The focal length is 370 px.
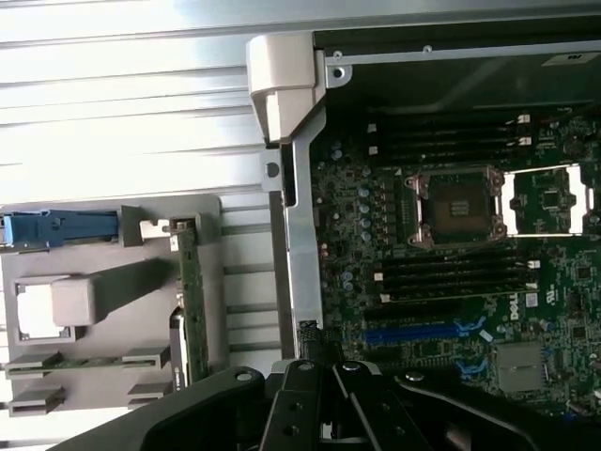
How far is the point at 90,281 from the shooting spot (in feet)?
0.745

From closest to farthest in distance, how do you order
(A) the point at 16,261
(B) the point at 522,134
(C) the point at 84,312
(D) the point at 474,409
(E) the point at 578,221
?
(D) the point at 474,409 < (C) the point at 84,312 < (E) the point at 578,221 < (B) the point at 522,134 < (A) the point at 16,261

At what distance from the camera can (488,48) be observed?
0.204 meters

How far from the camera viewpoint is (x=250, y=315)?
37.2 cm

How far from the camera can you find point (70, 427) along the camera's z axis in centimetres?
37.4

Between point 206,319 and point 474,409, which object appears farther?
point 206,319

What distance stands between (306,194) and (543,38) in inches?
6.24

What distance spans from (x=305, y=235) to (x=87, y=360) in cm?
28.6

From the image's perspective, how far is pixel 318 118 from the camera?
216 millimetres

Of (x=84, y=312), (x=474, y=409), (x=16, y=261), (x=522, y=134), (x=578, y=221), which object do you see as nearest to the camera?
(x=474, y=409)

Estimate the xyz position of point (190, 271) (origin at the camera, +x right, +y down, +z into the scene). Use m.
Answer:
(-0.090, 0.034, 0.305)

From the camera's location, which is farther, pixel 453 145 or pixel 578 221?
pixel 453 145

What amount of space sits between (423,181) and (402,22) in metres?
0.161

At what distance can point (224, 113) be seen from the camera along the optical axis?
1.202ft

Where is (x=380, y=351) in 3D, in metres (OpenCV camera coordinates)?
(0.079, 0.118, 0.357)

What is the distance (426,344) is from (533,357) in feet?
0.340

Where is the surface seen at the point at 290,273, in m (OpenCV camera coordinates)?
(-0.005, 0.024, 0.204)

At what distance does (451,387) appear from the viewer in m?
0.097

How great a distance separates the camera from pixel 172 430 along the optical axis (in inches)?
3.16

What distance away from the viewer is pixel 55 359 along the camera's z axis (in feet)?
1.172

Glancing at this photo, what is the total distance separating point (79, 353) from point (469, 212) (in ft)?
1.334

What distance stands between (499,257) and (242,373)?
327 millimetres

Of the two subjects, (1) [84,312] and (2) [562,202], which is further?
(2) [562,202]
